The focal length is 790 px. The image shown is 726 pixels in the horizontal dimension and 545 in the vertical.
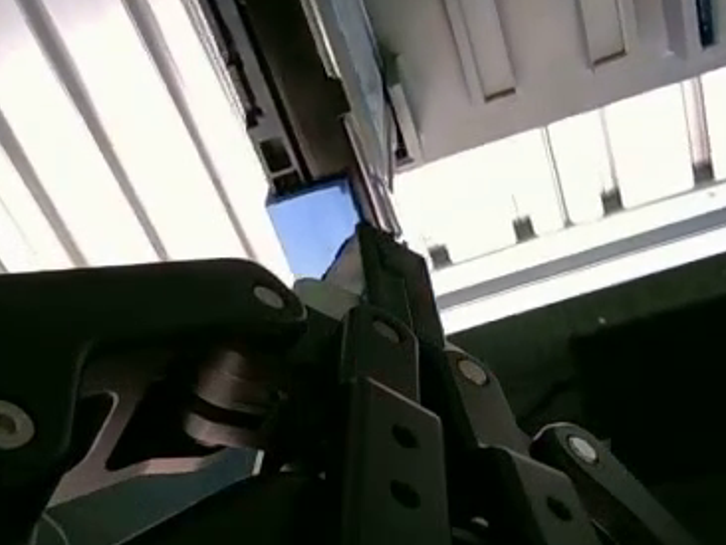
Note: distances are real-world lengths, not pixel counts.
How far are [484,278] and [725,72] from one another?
0.129 metres

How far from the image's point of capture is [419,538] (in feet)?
0.262

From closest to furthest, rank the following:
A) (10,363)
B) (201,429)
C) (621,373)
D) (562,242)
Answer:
(10,363)
(201,429)
(562,242)
(621,373)

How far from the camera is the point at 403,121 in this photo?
291 mm

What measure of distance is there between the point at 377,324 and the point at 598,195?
252mm

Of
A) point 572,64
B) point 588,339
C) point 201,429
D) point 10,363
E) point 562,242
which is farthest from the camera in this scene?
point 588,339

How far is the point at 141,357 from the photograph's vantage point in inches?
3.89

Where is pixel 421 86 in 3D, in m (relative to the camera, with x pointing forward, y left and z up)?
(0.319, -0.023, 0.073)

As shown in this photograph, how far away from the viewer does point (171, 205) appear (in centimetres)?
35.3

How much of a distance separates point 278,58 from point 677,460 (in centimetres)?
104.8

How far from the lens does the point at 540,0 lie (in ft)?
0.997

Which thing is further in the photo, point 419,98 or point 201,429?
point 419,98

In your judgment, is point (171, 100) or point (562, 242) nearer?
point (171, 100)

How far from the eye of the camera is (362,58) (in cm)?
22.6

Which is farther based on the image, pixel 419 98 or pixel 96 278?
pixel 419 98

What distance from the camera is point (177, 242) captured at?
0.362 metres

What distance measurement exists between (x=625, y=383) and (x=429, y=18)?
1056 mm

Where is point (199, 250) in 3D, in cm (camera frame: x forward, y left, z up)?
(36.4, 7.6, 1.0)

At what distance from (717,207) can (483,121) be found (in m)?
0.115

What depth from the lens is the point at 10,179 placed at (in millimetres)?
345

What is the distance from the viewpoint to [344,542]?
0.074 m

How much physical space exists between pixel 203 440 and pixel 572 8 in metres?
0.252

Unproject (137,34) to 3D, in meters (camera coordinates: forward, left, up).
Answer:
(0.318, 0.090, 0.095)
